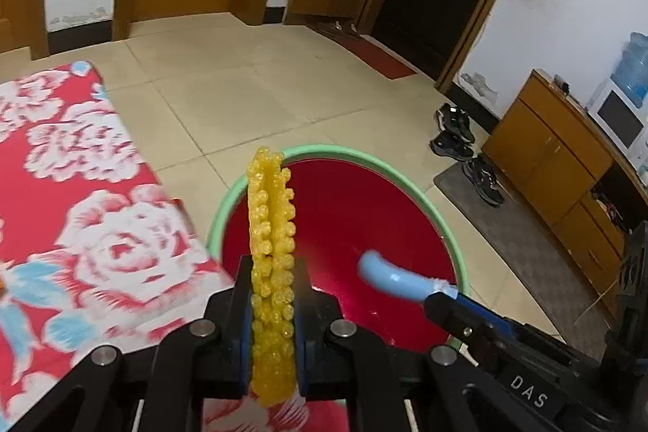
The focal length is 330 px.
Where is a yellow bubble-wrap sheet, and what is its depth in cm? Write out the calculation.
Position in the image: (271, 255)
Edges: (250, 277), (294, 277)
Size in pixels = 294 − 250 = 44 px
Actual size ≈ 1.4 cm
Depth = focal length × actual size ÷ size in pixels = 330 × 1.4 ÷ 44 = 10.5 cm
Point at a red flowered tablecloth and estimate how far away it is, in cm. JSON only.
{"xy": [112, 235], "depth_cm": 18.7}
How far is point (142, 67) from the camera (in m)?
1.308
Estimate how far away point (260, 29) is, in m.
1.899
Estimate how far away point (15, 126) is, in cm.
22.2
